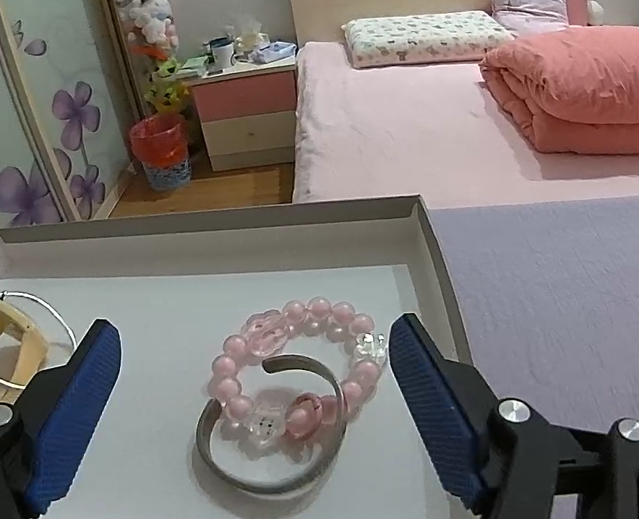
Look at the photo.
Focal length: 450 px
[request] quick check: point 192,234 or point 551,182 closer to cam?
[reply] point 192,234
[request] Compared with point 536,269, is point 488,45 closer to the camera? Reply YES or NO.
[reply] NO
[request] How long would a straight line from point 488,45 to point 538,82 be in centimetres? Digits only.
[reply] 69.5
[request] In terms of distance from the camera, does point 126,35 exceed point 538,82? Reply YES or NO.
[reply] YES
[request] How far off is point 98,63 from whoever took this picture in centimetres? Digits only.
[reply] 169.7
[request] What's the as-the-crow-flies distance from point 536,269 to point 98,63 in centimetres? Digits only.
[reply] 203.3
